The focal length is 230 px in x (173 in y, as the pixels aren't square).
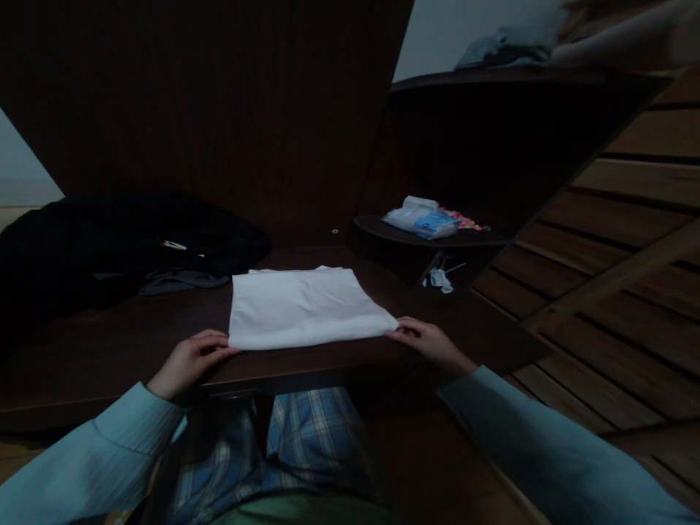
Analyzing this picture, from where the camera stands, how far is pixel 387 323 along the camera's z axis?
38.1 centimetres

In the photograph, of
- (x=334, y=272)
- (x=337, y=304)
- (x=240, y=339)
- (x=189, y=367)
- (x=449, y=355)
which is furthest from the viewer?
(x=334, y=272)

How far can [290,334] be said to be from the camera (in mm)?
319

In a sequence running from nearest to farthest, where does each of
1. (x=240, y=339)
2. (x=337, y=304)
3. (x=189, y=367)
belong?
(x=189, y=367)
(x=240, y=339)
(x=337, y=304)

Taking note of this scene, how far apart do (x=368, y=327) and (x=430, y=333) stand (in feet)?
0.292

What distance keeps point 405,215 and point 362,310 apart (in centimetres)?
33.1

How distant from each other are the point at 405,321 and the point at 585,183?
0.683 meters

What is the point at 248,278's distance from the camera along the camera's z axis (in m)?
0.448

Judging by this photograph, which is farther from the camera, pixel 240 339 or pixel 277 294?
pixel 277 294

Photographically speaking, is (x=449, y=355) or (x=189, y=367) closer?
(x=189, y=367)

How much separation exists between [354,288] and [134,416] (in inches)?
15.67

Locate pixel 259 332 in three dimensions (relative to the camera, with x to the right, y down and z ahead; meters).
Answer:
(-0.131, 0.137, 0.309)

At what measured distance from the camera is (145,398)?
198mm

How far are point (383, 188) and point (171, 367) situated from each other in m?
0.664

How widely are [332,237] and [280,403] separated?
55.6 centimetres

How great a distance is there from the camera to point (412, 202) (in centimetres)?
60.5

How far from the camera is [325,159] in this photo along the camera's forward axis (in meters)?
0.555

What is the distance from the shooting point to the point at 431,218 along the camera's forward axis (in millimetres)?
552

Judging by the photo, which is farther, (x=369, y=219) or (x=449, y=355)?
(x=369, y=219)

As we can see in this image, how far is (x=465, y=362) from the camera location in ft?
1.112

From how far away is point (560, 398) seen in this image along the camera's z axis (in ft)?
2.620

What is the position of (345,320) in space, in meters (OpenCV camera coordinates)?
(-0.010, 0.120, 0.358)

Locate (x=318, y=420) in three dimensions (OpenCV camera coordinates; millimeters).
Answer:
(-58, 380, 405)
